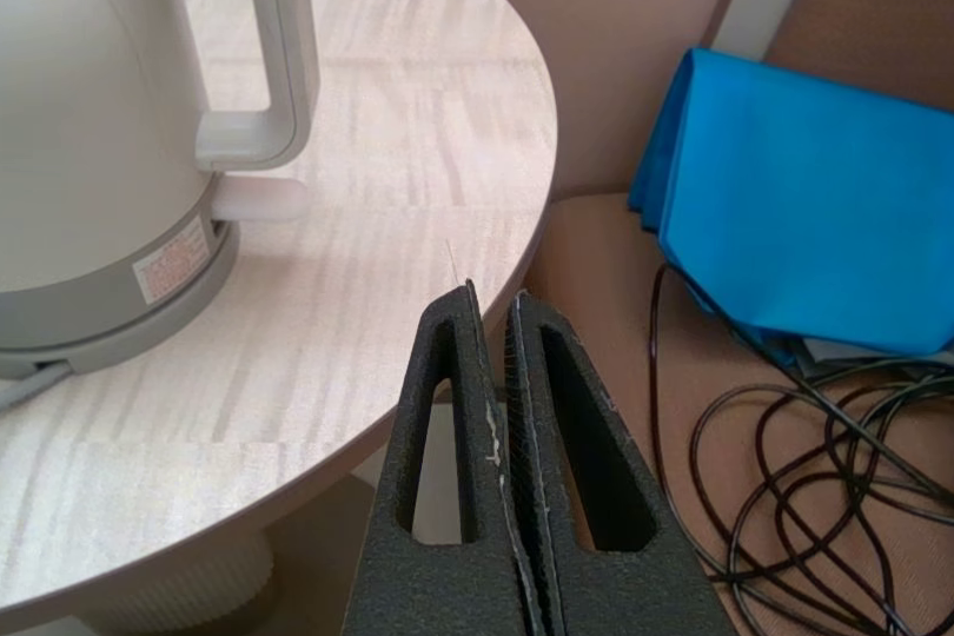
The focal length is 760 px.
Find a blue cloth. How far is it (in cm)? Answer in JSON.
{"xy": [812, 185], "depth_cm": 65.3}
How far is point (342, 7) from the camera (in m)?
0.48
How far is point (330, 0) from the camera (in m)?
0.48
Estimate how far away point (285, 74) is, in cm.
25.5
